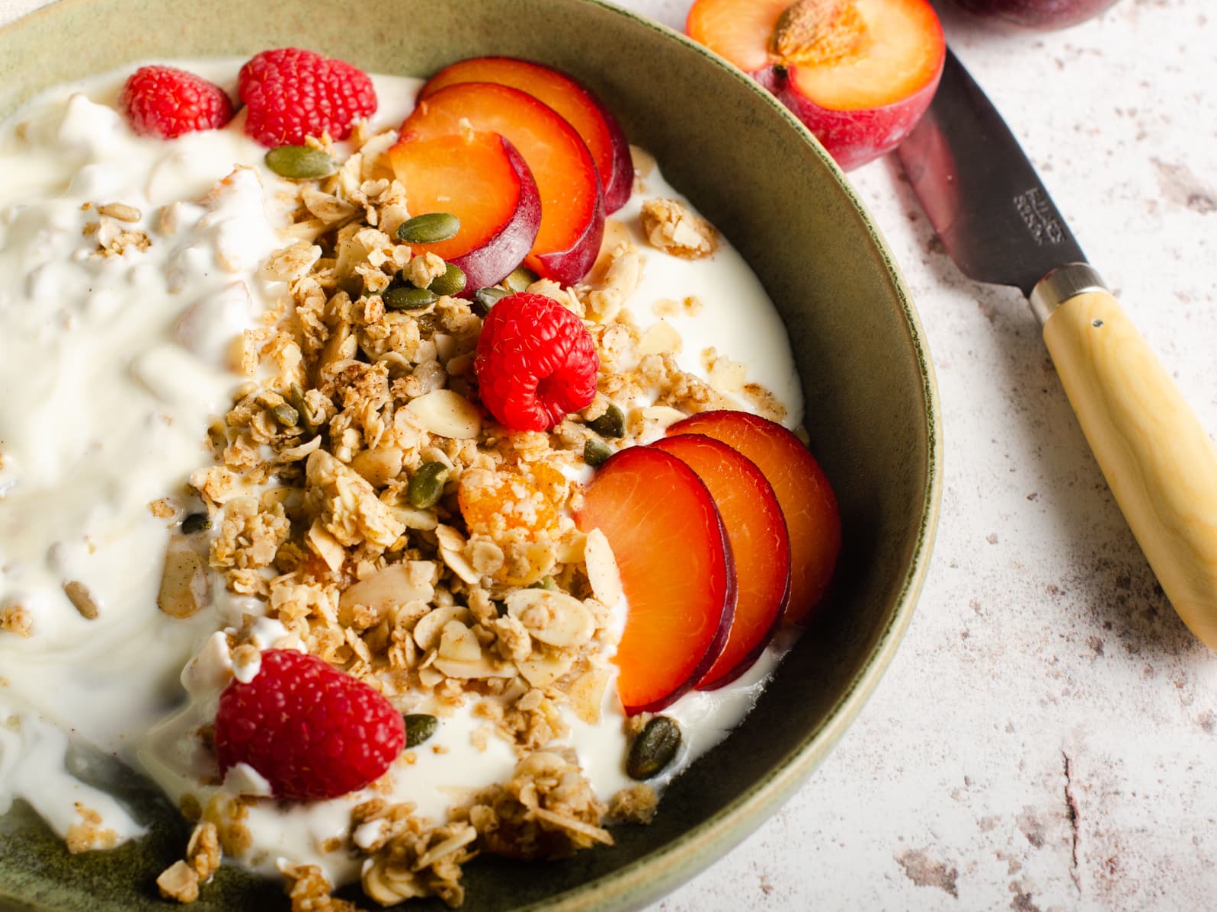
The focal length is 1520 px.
When you look at this photo, can you tell me which of the two, the knife blade near column 984, row 190 or the red raspberry near column 307, row 728, is positioned farther away from the camera that took it? The knife blade
When you look at this photo, can you tell me which of the two, the sliced almond near column 553, row 616 or the spot at column 1020, row 626, is positioned farther away from the camera that took it? The spot at column 1020, row 626
When you look at this photo, can you tell me which of the two, the spot at column 302, row 236 or the spot at column 927, row 252, is positioned farther away from the camera that took it? The spot at column 927, row 252
What is the depth value of the spot at column 30, row 529? (in inches) 9.0 in
